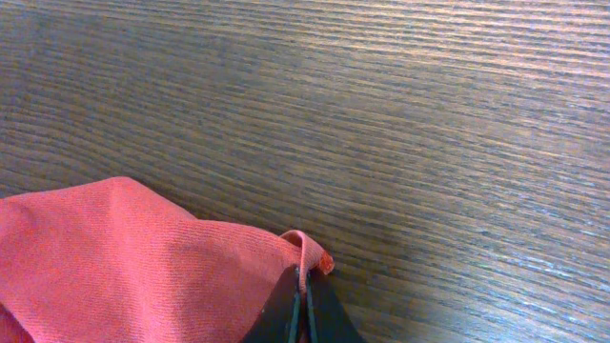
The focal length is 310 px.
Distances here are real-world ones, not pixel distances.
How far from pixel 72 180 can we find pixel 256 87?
0.287 ft

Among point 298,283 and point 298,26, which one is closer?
point 298,283

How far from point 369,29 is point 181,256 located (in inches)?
4.01

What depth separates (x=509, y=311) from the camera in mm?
88

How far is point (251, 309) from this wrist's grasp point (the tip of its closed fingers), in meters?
0.023

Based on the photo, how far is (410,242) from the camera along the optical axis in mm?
96

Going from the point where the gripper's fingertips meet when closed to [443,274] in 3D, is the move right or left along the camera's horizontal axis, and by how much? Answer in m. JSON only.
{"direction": "right", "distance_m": 0.043}

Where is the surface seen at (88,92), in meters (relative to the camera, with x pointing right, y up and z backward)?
(-0.092, 0.033, -0.131)

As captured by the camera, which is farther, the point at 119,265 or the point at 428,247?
the point at 119,265

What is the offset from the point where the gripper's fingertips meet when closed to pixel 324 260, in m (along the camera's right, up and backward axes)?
(0.007, 0.006, -0.003)

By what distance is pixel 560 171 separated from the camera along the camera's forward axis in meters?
0.089

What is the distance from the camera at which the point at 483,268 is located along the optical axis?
91 mm

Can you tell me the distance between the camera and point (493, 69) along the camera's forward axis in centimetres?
9.7

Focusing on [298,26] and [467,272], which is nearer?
[467,272]

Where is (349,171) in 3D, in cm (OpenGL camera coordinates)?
(1.6, 0.0, -10.3)

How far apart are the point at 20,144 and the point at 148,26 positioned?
79 millimetres

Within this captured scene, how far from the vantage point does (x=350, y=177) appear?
10.2 cm

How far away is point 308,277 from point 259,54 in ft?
0.264

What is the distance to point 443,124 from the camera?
98mm

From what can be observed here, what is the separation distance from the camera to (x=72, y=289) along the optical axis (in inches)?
4.59

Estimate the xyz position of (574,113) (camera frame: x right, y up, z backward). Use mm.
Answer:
(80, 17, -90)

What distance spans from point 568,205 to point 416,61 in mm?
62

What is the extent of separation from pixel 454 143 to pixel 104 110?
0.135 metres

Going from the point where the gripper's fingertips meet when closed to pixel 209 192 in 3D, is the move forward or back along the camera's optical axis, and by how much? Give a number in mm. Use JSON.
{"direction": "forward", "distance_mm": 18}

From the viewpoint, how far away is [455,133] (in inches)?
3.81
